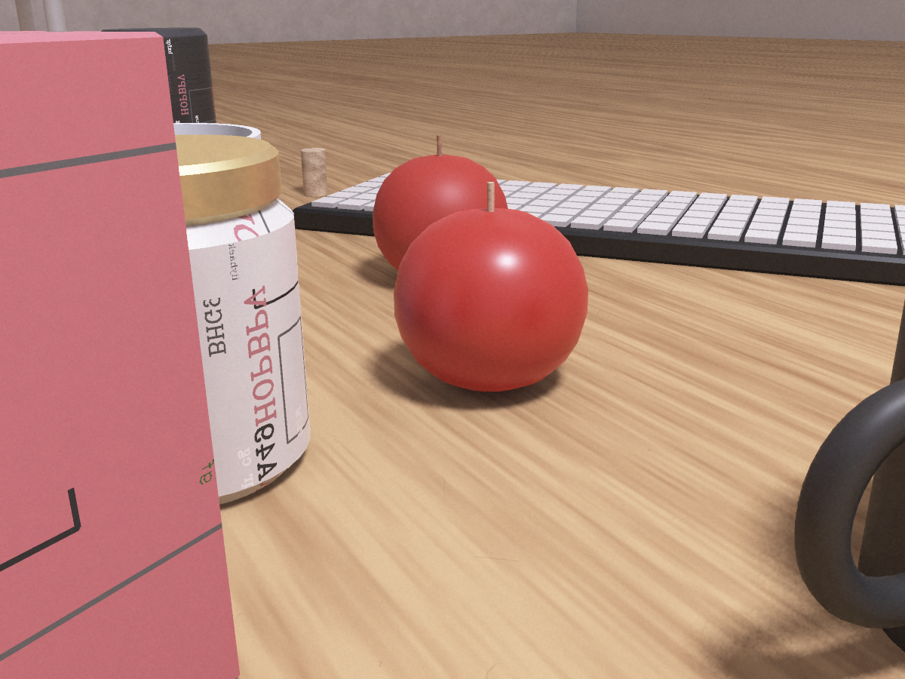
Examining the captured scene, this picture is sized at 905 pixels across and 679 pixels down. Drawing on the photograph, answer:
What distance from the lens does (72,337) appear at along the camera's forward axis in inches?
5.47

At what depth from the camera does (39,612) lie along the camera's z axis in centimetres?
14.3

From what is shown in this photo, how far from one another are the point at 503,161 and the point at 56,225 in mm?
695

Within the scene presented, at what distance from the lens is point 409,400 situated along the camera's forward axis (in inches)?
12.53

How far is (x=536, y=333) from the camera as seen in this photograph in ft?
0.962

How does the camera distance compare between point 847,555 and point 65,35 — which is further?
point 847,555

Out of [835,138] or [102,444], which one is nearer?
[102,444]

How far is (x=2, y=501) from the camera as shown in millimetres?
134

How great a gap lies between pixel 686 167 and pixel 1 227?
2.305 ft

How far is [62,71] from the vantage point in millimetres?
129

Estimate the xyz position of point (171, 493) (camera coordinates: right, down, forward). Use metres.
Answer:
(-0.051, 0.028, 0.162)

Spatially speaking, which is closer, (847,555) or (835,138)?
(847,555)

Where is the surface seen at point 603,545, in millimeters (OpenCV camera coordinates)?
(40, 54, 232)

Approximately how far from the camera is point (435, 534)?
0.780 feet

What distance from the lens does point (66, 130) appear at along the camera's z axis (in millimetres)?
132

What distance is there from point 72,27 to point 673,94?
2.813m

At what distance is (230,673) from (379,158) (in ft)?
2.256
